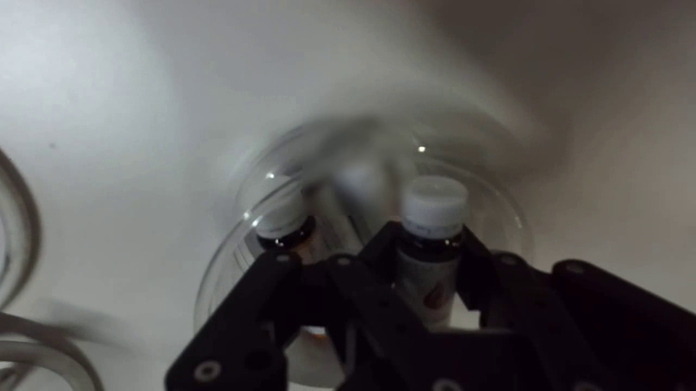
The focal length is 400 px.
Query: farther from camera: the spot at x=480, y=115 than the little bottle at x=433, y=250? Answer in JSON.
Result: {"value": true}
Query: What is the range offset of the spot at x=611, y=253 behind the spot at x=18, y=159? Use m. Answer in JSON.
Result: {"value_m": 0.079}
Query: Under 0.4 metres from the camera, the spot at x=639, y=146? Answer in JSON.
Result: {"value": true}
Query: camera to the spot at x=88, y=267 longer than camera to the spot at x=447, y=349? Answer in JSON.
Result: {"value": true}
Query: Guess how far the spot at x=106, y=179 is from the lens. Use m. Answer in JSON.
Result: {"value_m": 0.165}
